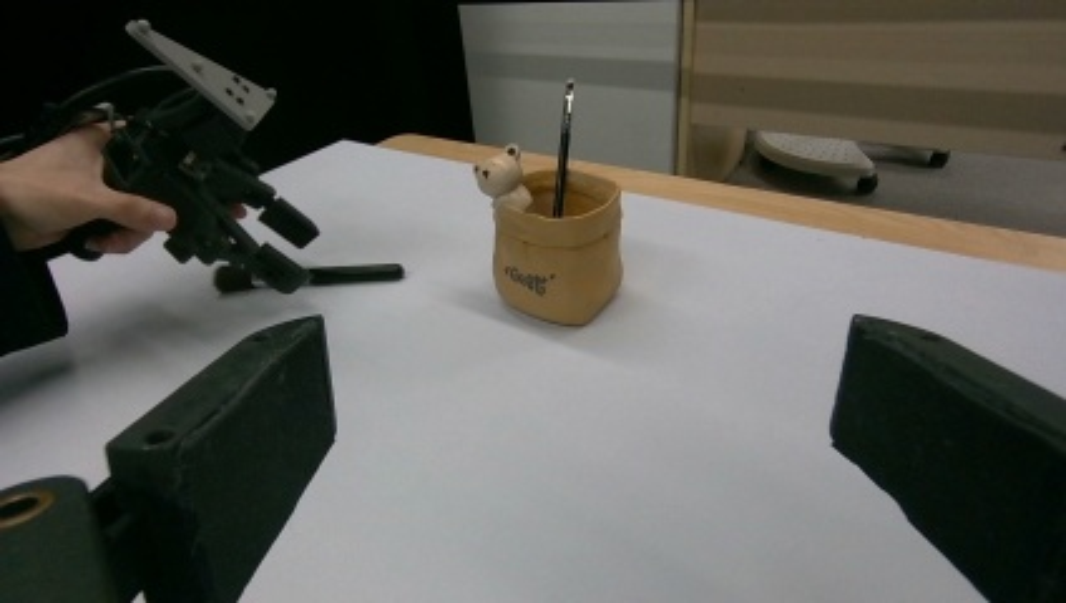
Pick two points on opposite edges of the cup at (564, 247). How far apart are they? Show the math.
Actual size ≈ 7.8 cm
Endpoints: (494, 247), (619, 247)
Size in the image = 619 - 494 = 125 px
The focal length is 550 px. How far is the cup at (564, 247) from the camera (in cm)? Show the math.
Depth = focal length · actual size / size in the image = 550 · 7.8 / 125 = 34.3 cm
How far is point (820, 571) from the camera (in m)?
0.206
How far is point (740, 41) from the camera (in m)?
1.336
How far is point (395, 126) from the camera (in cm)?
155.4
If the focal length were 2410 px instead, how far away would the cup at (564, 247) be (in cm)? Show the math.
Depth = focal length · actual size / size in the image = 2410 · 7.8 / 125 = 150.4 cm
